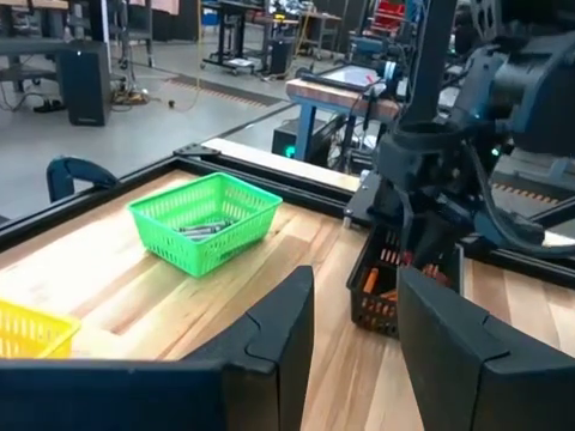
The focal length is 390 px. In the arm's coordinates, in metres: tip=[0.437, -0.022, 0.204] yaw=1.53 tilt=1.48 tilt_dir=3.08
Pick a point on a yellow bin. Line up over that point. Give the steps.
Yellow bin: pixel (5, 329)
Spot straight below the gripper: below the image
Gap right in the image ≈ -0.221 m
Gap up in the image ≈ 0.133 m
Image right, in the arm's axes = (cos(yaw), sin(yaw)) = (cos(1.53), sin(1.53)) = (0.041, 0.999)
Image up, in the arm's axes = (-sin(yaw), cos(yaw)) = (-0.999, 0.041)
Move = gap right * image right + gap up * image up = -0.221 * (0.041, 0.999) + 0.133 * (-0.999, 0.041) = (-0.142, -0.215) m
New position = tip + move = (0.437, -0.022) + (-0.142, -0.215) = (0.295, -0.237) m
Distance to move = sqrt((-0.142)^2 + (-0.215)^2) = 0.258 m
Lined up before the move (within 0.02 m)? 0.258 >= 0.02, so no
